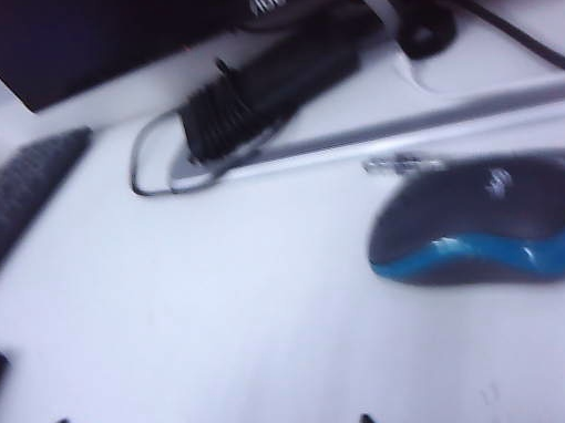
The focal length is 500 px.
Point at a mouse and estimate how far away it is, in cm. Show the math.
Pixel: (511, 217)
Edge pixels: (485, 159), (489, 282)
Span in pixels = √((489 − 485)² + (282 − 159)²) = 123 px
True span ≈ 5.2 cm
Depth = focal length × true span ÷ span in pixels = 500 × 5.2 ÷ 123 = 21.1 cm
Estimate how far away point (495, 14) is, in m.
0.334
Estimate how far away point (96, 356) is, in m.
0.323
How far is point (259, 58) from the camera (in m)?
0.410
